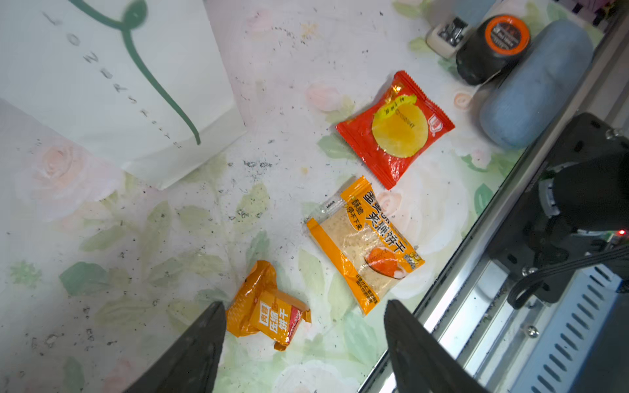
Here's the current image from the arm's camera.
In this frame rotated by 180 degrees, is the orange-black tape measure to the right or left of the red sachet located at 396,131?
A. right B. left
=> B.
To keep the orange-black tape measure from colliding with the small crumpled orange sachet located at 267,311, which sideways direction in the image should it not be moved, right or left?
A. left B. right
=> A.
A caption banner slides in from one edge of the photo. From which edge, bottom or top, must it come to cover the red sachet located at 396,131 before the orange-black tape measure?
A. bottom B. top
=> A.
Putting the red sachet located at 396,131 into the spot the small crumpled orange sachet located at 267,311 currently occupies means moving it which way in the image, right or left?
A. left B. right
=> A.
